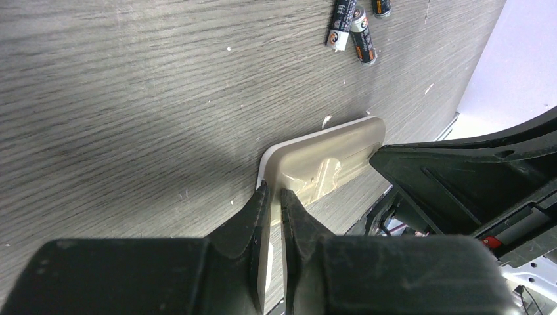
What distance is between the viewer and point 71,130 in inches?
3.12

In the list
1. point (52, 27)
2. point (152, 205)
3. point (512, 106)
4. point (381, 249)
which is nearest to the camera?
point (381, 249)

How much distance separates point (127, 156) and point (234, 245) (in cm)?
5.1

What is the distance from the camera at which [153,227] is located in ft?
0.39

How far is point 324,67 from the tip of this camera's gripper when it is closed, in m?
0.08

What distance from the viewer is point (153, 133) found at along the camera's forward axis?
0.324 feet

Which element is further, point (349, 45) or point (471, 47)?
point (471, 47)

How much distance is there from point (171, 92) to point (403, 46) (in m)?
0.20

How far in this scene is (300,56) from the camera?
0.14 metres

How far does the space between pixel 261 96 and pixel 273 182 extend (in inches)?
1.72

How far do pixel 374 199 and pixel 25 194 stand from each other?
380 millimetres

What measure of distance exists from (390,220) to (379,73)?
31.3 centimetres

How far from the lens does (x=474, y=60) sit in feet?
1.64

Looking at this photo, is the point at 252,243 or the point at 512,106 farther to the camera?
the point at 512,106

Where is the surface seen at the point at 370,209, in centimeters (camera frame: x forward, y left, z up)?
(39.6, -12.8, -7.2)

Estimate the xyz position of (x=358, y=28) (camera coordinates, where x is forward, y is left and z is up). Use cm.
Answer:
(15.3, -4.3, 7.0)

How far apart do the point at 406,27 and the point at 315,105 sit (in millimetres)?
116

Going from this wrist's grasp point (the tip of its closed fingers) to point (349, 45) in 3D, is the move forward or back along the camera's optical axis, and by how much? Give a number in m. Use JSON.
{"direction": "forward", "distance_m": 0.020}

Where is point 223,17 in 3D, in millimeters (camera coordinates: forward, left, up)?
(99, 19, 50)

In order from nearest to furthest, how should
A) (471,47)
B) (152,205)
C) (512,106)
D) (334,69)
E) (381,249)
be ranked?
(381,249)
(152,205)
(334,69)
(471,47)
(512,106)

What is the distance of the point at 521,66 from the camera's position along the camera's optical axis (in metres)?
0.52

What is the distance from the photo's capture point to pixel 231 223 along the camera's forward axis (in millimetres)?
94

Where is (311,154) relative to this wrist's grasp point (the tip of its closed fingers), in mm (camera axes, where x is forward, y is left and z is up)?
(6, -21, 20)

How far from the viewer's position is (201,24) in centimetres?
9.4

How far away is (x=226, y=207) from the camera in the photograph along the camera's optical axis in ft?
0.49

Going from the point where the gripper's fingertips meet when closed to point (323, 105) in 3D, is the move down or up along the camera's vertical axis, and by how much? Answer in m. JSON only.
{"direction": "up", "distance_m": 0.051}

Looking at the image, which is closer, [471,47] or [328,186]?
[328,186]
